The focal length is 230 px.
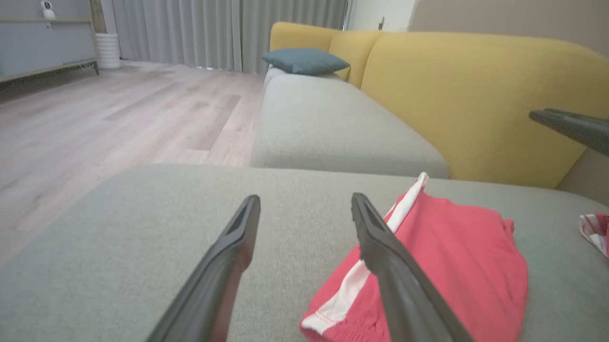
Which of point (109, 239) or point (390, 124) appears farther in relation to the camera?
point (390, 124)

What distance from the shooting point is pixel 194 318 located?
5.5cm

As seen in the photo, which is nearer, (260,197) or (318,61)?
(260,197)

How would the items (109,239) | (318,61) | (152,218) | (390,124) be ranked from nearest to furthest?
(109,239), (152,218), (390,124), (318,61)

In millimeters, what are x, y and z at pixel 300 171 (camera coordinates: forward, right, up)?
(439, -7, 18)

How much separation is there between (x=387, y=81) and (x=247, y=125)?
0.928 meters

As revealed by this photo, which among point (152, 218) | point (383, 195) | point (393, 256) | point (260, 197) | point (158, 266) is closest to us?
point (393, 256)

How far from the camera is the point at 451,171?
70.6 centimetres

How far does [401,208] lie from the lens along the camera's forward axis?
28.3cm

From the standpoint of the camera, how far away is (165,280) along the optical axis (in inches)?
8.43

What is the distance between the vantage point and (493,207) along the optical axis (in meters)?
0.387

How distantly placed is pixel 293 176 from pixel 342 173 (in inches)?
3.84

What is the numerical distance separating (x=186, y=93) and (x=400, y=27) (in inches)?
71.86

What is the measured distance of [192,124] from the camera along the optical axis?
4.822 ft

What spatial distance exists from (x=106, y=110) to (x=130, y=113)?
0.523 ft

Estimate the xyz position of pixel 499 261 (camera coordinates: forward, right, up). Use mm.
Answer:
(244, 211, -86)

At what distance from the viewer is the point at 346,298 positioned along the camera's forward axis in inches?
7.16

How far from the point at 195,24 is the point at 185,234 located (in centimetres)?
372.6

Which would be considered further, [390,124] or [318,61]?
[318,61]

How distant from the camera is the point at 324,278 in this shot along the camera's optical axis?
0.232 meters

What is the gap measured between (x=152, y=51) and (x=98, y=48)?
1030 mm

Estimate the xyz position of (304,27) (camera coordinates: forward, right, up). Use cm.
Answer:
(246.1, -0.4, 165.2)

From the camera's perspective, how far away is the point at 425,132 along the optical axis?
834 mm
